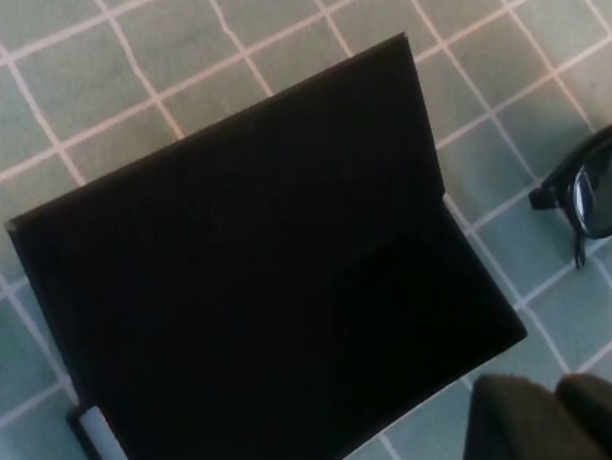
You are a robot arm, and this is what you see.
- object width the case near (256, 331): 16.7 cm
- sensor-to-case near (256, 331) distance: 31.5 cm
